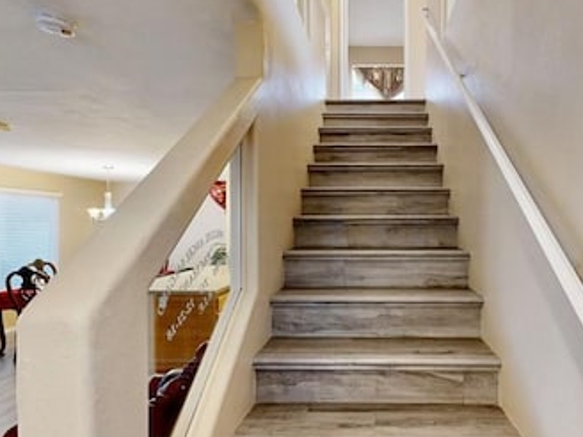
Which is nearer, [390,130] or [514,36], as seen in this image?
[514,36]

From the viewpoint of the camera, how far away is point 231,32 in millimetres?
1962

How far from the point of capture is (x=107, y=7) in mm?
1820

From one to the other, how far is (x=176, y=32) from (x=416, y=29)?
4526mm

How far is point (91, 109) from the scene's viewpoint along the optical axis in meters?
3.47

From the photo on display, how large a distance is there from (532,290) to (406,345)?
26.7 inches

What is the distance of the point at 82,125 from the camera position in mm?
4025

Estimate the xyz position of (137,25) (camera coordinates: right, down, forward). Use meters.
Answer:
(-0.56, -0.74, 1.95)

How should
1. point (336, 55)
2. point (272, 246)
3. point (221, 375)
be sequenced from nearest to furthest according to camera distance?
point (221, 375), point (272, 246), point (336, 55)

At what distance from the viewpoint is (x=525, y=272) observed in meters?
1.39

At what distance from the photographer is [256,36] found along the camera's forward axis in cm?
191

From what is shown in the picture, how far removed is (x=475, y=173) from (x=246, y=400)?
1.38 meters

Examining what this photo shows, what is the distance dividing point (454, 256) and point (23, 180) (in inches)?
254

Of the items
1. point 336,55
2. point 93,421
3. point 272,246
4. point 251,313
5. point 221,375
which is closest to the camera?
point 93,421

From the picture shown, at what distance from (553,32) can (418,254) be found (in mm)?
1293

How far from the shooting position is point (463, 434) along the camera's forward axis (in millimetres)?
1442

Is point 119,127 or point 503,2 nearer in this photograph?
point 503,2

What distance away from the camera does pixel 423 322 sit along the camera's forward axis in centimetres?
199

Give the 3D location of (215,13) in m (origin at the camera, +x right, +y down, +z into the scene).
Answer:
(-0.26, -0.75, 1.81)

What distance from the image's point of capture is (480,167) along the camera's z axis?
6.55 ft

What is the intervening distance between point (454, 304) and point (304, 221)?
102 cm

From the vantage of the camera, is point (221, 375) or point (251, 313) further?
point (251, 313)

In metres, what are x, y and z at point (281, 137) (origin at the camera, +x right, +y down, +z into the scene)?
(-0.03, -0.41, 2.44)
